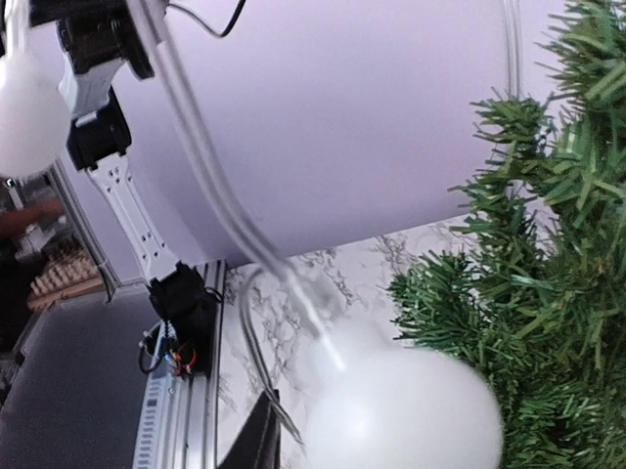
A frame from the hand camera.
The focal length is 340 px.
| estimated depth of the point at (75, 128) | 14.5 inches. |
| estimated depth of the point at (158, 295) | 18.1 inches. |
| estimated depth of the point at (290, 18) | 20.7 inches. |
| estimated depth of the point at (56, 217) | 42.2 inches. |
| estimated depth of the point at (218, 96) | 22.8 inches. |
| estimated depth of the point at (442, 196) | 29.8 inches. |
